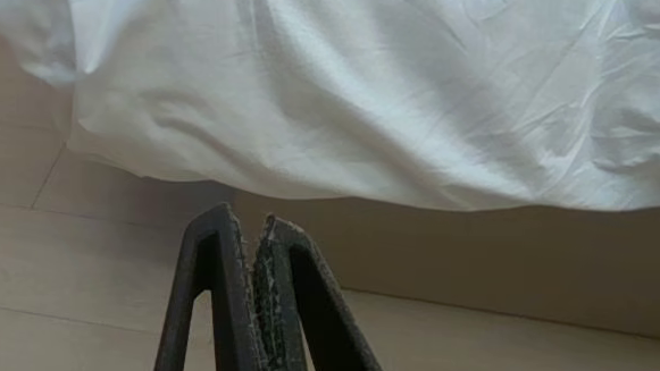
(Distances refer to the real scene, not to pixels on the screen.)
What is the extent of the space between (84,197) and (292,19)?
0.592 metres

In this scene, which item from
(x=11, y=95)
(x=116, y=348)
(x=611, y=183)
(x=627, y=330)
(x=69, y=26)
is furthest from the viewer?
(x=11, y=95)

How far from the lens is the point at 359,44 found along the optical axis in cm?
65.5

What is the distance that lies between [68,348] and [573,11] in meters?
0.660

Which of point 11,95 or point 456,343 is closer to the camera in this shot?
point 456,343

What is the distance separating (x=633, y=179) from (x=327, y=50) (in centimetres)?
32.2

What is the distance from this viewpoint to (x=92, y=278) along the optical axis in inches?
38.16

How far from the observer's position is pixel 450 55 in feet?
2.162

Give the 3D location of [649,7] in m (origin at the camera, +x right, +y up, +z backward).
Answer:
(0.256, 0.143, -0.675)

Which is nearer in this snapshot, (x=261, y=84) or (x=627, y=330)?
(x=261, y=84)

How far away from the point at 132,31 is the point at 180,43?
0.043 metres

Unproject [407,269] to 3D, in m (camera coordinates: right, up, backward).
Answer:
(0.099, -0.114, -1.002)

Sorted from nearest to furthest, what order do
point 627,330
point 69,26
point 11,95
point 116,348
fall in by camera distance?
1. point 69,26
2. point 116,348
3. point 627,330
4. point 11,95

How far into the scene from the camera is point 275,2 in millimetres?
634

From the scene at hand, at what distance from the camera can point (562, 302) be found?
1.027 m

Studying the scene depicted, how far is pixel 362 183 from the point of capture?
70.8 cm

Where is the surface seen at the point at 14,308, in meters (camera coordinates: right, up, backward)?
(-0.418, -0.160, -0.906)

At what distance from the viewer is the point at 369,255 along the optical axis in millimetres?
989

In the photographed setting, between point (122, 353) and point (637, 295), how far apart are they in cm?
66.5

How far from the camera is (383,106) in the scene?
0.671 metres

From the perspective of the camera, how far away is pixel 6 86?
1294 millimetres

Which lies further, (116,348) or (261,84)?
(116,348)

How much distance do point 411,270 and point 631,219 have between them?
0.262 meters
